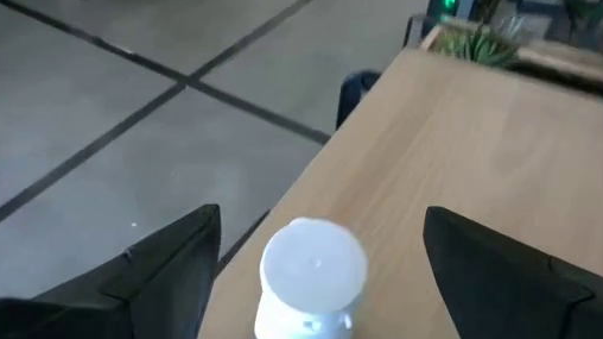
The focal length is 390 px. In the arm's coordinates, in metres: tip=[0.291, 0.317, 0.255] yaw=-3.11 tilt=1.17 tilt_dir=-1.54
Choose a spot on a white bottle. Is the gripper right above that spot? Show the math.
White bottle: pixel (309, 293)
Where the gripper would land: (326, 287)
Offset right in the image ≈ -0.006 m
Offset up in the image ≈ -0.002 m
Image right, in the arm's axes = (cos(yaw), sin(yaw)) = (cos(-3.11), sin(-3.11)) = (-1.000, -0.032)
Image up, in the arm's axes = (-sin(yaw), cos(yaw)) = (0.032, -1.000)
Move = offset right * image right + offset up * image up = -0.006 * (-1.000, -0.032) + (-0.002) * (0.032, -1.000) = (0.006, 0.002) m
Target = tip + move = (0.291, 0.317) + (0.006, 0.002) = (0.297, 0.319) m
Length of the move = sqrt(0.006^2 + 0.002^2) = 0.006 m
Lined up (within 0.02 m)? 0.006 < 0.02, so yes
